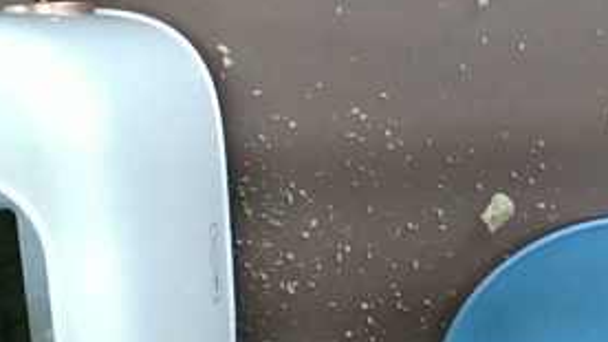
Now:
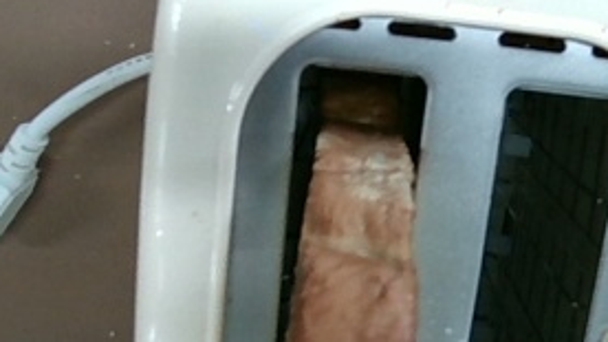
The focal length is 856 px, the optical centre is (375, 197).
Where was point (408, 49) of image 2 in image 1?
out of view
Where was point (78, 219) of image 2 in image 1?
out of view
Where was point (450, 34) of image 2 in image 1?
out of view
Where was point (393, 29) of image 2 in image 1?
out of view
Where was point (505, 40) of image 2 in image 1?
out of view
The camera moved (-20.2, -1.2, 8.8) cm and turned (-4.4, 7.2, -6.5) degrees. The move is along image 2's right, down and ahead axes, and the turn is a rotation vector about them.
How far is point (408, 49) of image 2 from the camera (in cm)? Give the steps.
Match in image 1: out of view, so can't triangulate
Estimated depth ≈ 16.6 cm
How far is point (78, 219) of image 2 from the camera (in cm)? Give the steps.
Match in image 1: out of view, so can't triangulate
Estimated depth ≈ 33.5 cm
